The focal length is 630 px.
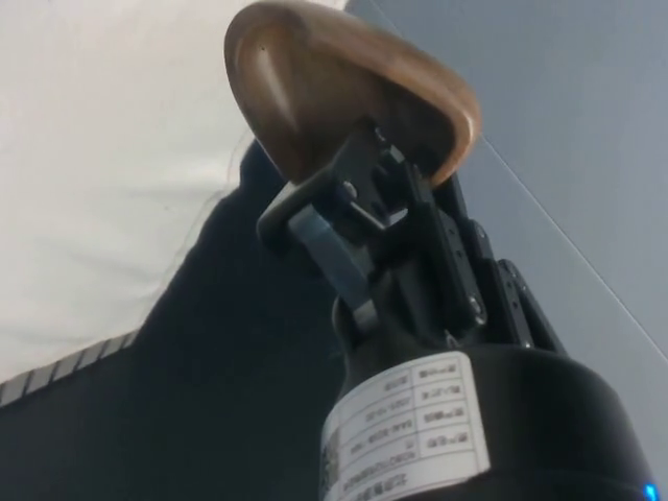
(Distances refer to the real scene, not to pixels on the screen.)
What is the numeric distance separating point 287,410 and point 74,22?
0.937 m

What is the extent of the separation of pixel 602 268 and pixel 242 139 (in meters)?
0.734

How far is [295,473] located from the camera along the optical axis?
1.182 metres

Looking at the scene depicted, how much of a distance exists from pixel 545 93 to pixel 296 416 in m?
0.735

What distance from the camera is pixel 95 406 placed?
0.984 meters

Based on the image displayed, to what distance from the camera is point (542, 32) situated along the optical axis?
40.65 inches

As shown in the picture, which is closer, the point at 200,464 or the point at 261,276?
the point at 200,464

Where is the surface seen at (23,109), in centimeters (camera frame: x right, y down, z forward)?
(-20.8, -10.2, 42.6)

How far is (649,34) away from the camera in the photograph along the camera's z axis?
0.930 m

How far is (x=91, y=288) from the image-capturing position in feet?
2.455

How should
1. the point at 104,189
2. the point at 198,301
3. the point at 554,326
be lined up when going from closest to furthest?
1. the point at 104,189
2. the point at 198,301
3. the point at 554,326

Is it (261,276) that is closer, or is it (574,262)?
(574,262)

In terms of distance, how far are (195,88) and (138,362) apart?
2.127 ft

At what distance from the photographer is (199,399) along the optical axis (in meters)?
1.135

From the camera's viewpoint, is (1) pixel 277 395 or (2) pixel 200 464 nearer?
(2) pixel 200 464

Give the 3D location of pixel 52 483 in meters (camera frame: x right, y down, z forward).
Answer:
(-0.408, 0.320, 0.923)

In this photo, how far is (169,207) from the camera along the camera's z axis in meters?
0.692

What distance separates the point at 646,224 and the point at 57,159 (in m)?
0.899

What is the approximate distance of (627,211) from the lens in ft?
3.442

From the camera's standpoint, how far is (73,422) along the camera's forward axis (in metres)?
0.956

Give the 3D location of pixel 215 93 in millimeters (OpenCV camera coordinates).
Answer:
(-105, -148, 557)

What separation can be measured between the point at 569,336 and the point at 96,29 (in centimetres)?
103.0

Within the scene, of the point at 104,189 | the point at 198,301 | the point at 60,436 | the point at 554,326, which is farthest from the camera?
the point at 554,326
